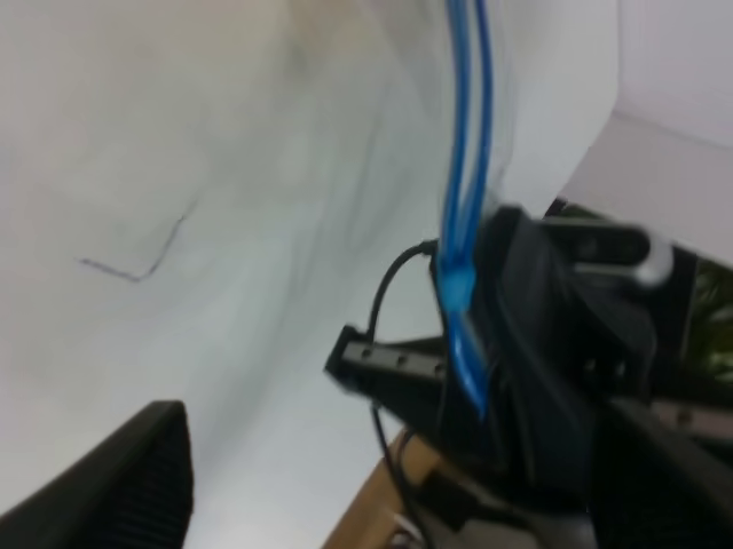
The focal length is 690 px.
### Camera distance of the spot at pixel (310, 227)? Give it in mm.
350mm

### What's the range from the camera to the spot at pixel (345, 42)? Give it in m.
0.302m

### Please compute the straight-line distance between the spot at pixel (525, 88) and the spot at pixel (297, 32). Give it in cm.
27.9cm

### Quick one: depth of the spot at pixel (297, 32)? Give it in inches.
10.8in

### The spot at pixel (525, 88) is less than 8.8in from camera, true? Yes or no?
no

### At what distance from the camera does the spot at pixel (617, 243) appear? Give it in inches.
9.8in

